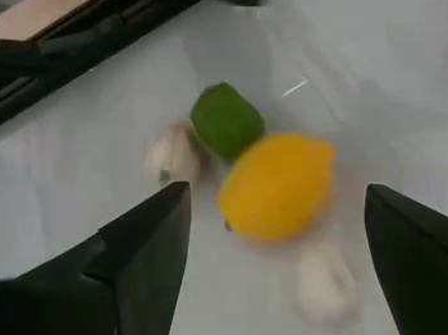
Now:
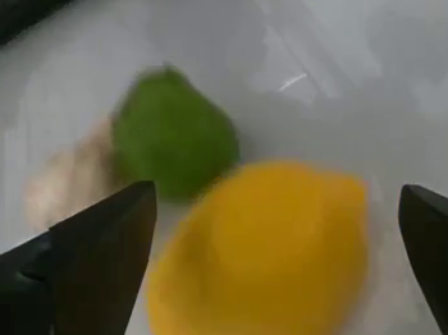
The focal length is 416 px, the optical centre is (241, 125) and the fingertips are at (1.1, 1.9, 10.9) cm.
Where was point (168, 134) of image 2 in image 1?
[225, 121]
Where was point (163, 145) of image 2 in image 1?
[223, 126]
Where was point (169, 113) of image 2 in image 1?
[225, 109]
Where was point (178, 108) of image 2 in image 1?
[229, 106]
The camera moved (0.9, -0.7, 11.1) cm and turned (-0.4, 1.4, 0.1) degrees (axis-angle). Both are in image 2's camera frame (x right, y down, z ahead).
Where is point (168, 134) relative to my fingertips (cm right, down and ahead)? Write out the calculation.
In image 1: (225, 121)
Lens distortion: small
Without the rotation = (225, 121) rotated by (0.4, -1.4, -0.1) degrees = (215, 118)
Parallax in x = 215 - 168 = 47 px
Pixels from centre = 215 - 241 = -26 px
Depth = (focal length * move right - pixels from centre * move ahead) / parallax = (416 * 0.9 - (-26) * 11.1) / 47 = (374.4 - (-288.6)) / 47 = 663 / 47 = 14.1 cm
Right of the camera = (x - centre x) * depth / focal length = (168 - 241) * 14.1 / 416 = -2.5 cm
Down from the camera = (y - centre y) * depth / focal length = (134 - 125) * 14.1 / 416 = 0.3 cm
Offset = (right, down, depth) - fingertips = (-2.5, 0.3, 14.1) - (1.1, 1.9, 10.9) = (-3.6, -1.6, 3.2) cm
Between the fingers? no
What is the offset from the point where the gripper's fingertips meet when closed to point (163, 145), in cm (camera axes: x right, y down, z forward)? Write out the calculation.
In image 1: (223, 126)
Lens distortion: small
Without the rotation = (223, 126) rotated by (0.4, -1.4, -0.1) degrees = (213, 123)
Parallax in x = 213 - 163 = 50 px
Pixels from centre = 213 - 241 = -28 px
Depth = (focal length * move right - pixels from centre * move ahead) / parallax = (416 * 0.9 - (-28) * 11.1) / 50 = (374.4 - (-310.8)) / 50 = 685.2 / 50 = 13.7 cm
Right of the camera = (x - centre x) * depth / focal length = (163 - 241) * 13.7 / 416 = -2.6 cm
Down from the camera = (y - centre y) * depth / focal length = (145 - 125) * 13.7 / 416 = 0.7 cm
Offset = (right, down, depth) - fingertips = (-2.6, 0.7, 13.7) - (1.1, 1.9, 10.9) = (-3.7, -1.2, 2.8) cm
Between the fingers? no
